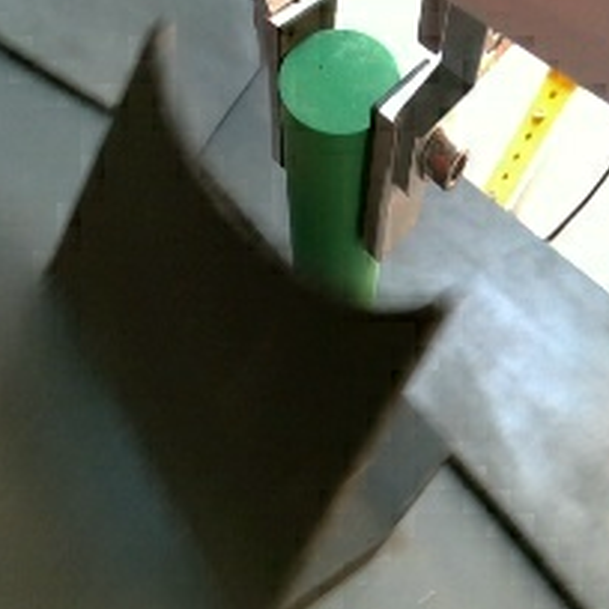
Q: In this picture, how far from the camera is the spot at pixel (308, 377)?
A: 0.106 meters.
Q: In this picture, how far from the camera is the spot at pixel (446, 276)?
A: 0.383 meters.
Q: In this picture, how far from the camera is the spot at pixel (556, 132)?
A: 0.509 meters.
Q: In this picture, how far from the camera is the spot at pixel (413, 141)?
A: 0.105 meters.
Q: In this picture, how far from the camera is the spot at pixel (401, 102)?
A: 0.107 meters.
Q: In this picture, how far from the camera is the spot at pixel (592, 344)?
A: 0.352 meters.
